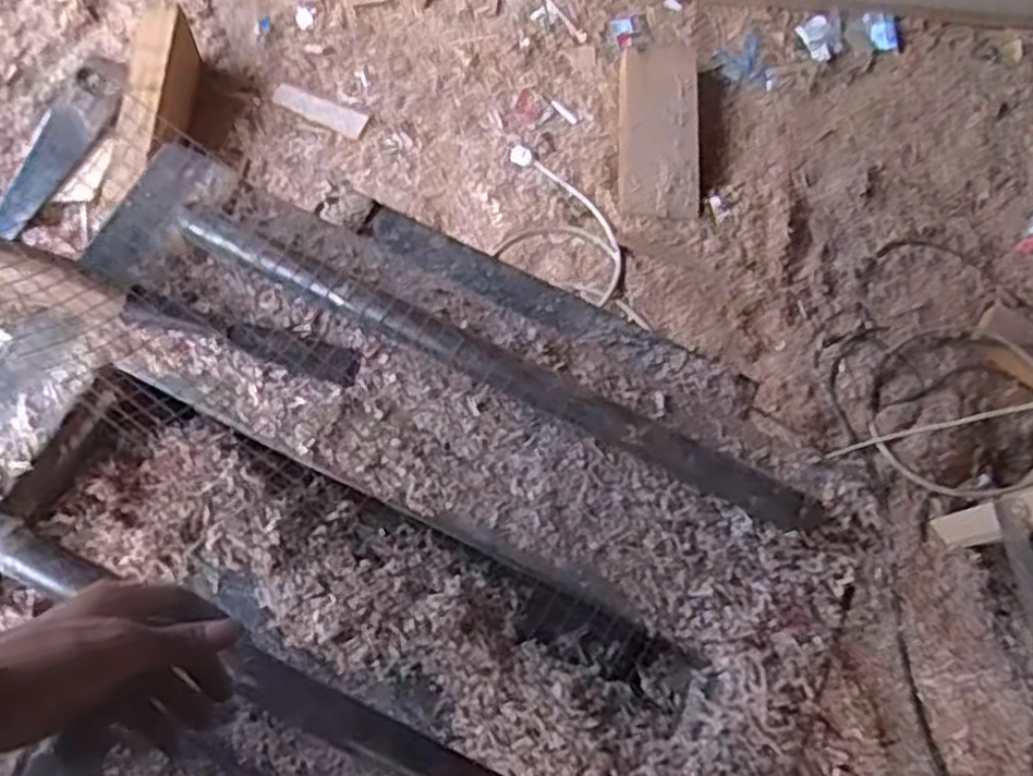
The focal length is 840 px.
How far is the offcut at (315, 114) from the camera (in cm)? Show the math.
Endpoints: (273, 90), (365, 129)
True span ≈ 19.7 cm
Span in pixels = √((365 − 273)² + (129 − 90)²) = 100 px
Distance = focal length × true span ÷ span in pixels = 840 × 19.7 ÷ 100 = 165.5 cm
